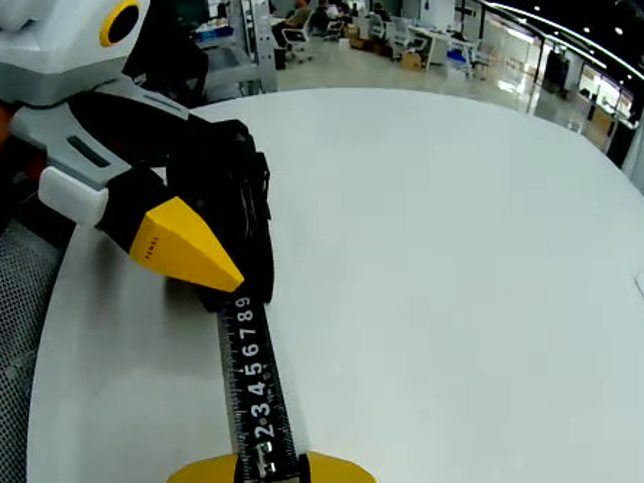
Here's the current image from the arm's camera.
Which one is more distant from the lens: the spot at (23, 261) or the blade seen at (250, 371)?
(A) the spot at (23, 261) (B) the blade seen at (250, 371)
(A)

Tell me which of the spot at (324, 335) and the spot at (234, 59) sits nearer to the lens.
(A) the spot at (324, 335) (B) the spot at (234, 59)
(A)

Compare the spot at (114, 325) with the spot at (168, 414): which one is closer to the camera?
(A) the spot at (114, 325) (B) the spot at (168, 414)
(B)

The blade seen at (250, 371) and the spot at (168, 414): distance?
(A) 0.22 m (B) 0.44 m (C) 0.06 m (D) 0.11 m
(C)

Compute the depth of the spot at (227, 105) in camera coordinates.
(A) 0.62 m (B) 0.93 m (C) 0.42 m
(C)

How far does the camera sit from the spot at (529, 361)?
(A) 0.05 m (B) 0.27 m (C) 0.15 m (D) 0.08 m
(C)

